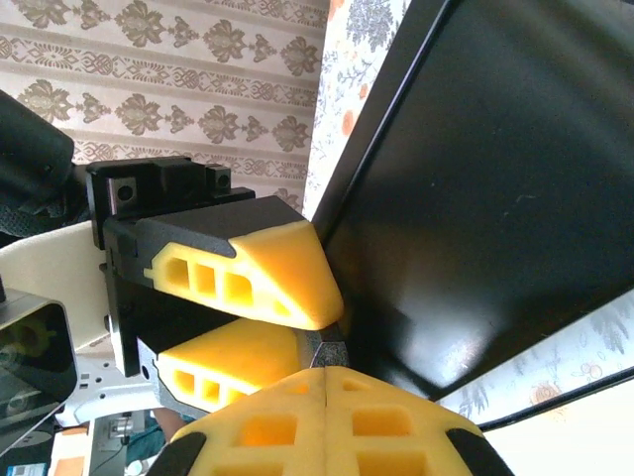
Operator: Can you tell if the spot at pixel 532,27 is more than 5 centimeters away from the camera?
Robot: Yes.
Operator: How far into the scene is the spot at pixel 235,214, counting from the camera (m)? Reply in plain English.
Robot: Seen from the camera, the spot at pixel 235,214 lies at a depth of 0.141 meters.
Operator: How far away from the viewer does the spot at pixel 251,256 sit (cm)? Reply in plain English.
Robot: The depth of the spot at pixel 251,256 is 11.8 centimeters.
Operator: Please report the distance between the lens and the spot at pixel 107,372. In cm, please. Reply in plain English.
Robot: Relative to the camera, the spot at pixel 107,372 sits at a depth of 42.5 centimeters.
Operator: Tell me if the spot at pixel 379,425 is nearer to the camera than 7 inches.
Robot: Yes.
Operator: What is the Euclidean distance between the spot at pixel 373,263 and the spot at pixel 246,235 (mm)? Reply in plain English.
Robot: The estimated distance from the spot at pixel 246,235 to the spot at pixel 373,263 is 41 millimeters.
